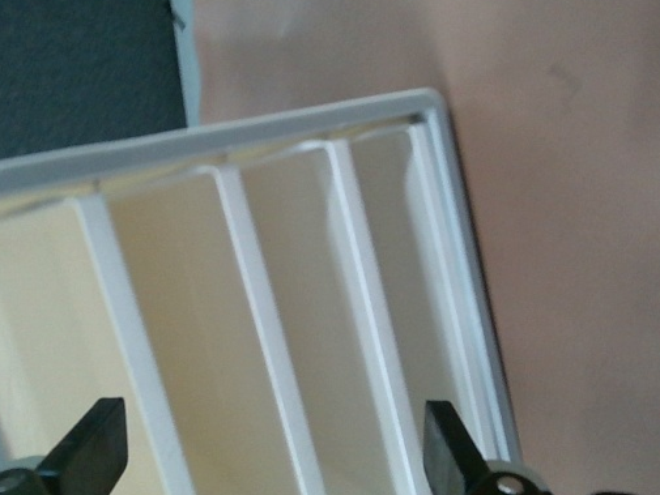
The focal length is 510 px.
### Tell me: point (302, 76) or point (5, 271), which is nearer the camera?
point (5, 271)

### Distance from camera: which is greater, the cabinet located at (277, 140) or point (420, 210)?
point (420, 210)

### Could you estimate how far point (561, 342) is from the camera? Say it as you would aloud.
thirty-one centimetres

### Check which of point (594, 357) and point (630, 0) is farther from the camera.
point (594, 357)

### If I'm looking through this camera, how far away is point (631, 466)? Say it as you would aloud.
twenty-nine centimetres

